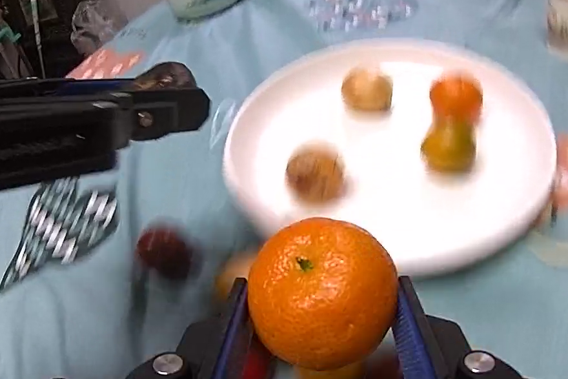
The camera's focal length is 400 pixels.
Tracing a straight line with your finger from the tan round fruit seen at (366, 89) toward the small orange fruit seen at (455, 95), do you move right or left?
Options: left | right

right

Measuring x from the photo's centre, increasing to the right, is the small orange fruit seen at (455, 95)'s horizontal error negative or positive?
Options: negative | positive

positive

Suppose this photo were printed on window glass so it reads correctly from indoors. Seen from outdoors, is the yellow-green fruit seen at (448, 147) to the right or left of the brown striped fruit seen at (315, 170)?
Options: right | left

left

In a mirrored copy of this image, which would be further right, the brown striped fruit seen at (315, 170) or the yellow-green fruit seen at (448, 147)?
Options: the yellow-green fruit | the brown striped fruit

the brown striped fruit

